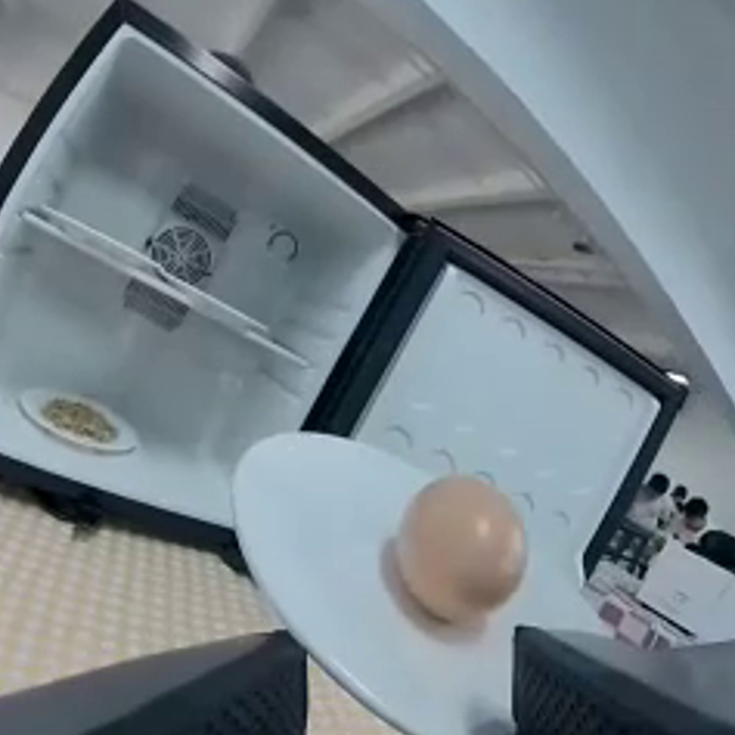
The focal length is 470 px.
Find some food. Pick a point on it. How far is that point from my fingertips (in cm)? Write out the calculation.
Where the fingertips would meet: pixel (438, 614), depth ≈ 11.0 cm
Food: pixel (454, 544), depth ≈ 11.9 cm
Forward = object depth - fingertip depth = 11.9 - 11.0 = 0.9 cm
Right of the fingertips ≈ 0.5 cm
Down from the fingertips ≈ -1.5 cm
Total distance = √(forward² + right² + down²) = √(0.9² + 0.5² + (-1.5)²) = 1.8 cm
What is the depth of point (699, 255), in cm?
234.1
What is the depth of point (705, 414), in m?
4.88
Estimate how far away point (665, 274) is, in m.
2.19
